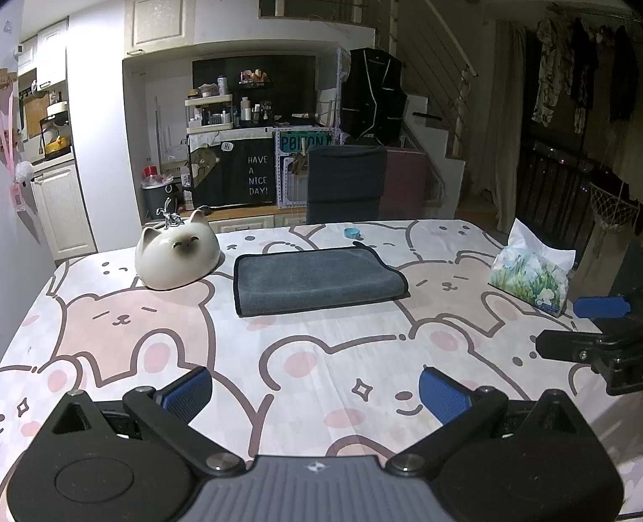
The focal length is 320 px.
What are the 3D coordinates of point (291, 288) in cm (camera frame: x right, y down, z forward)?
(-5.2, 4.7, 54.1)

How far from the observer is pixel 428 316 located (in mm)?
513

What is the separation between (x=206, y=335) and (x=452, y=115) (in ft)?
8.377

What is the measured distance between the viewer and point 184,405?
10.5 cm

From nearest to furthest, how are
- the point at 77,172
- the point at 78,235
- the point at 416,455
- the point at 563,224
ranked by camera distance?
the point at 416,455
the point at 77,172
the point at 78,235
the point at 563,224

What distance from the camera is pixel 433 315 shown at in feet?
1.695

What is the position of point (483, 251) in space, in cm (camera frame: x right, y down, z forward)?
(42.2, -3.4, 74.5)

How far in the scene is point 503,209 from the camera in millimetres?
2780

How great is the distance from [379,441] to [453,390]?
0.255 metres

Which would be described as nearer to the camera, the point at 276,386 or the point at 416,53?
the point at 276,386

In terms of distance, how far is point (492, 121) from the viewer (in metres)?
2.662

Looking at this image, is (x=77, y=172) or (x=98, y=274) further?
(x=77, y=172)

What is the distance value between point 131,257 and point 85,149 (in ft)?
5.665

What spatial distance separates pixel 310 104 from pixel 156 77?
4.172ft

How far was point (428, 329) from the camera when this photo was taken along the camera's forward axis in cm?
48.5

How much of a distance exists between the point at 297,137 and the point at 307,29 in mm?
805

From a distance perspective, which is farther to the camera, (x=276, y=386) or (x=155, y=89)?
(x=155, y=89)

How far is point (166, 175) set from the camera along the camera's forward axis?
89.54 inches

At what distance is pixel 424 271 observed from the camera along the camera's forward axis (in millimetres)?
641

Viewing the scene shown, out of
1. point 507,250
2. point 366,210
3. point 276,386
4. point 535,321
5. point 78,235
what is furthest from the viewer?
point 78,235

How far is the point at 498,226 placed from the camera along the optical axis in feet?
9.261

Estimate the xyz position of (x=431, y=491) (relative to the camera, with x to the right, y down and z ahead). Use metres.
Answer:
(0.022, 0.043, 0.045)

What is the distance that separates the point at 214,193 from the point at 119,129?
873 mm
